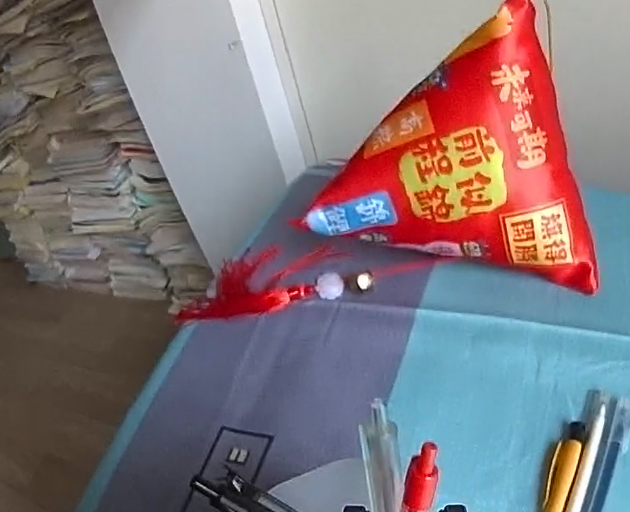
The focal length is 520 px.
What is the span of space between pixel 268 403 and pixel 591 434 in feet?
0.659

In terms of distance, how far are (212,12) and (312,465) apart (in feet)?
1.856

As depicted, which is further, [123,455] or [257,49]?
[257,49]

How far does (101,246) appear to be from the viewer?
1266 millimetres

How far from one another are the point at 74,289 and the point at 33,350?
9.40 inches

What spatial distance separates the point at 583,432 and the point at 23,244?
1.631 m

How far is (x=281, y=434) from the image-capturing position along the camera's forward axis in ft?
0.994

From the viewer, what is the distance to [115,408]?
1070 millimetres

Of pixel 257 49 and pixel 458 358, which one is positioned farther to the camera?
pixel 257 49

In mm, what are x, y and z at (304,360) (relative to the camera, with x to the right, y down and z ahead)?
(-8, 70, 343)

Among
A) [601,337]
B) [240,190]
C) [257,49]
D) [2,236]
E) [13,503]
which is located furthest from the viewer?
[2,236]

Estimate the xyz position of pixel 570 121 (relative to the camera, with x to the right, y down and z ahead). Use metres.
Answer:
(0.304, -0.184, 0.575)

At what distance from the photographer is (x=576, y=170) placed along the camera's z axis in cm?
61.2

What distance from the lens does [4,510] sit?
0.948 metres

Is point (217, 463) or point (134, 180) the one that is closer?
point (217, 463)

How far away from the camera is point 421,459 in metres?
0.142

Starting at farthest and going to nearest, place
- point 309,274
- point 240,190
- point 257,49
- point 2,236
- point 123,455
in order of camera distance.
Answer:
1. point 2,236
2. point 240,190
3. point 257,49
4. point 309,274
5. point 123,455

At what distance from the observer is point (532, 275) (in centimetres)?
35.0

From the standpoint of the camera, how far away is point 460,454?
26.2 cm

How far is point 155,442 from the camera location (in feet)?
1.059

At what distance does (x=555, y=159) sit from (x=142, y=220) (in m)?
0.974

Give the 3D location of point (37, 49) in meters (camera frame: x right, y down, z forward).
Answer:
(-0.568, -0.450, 0.886)
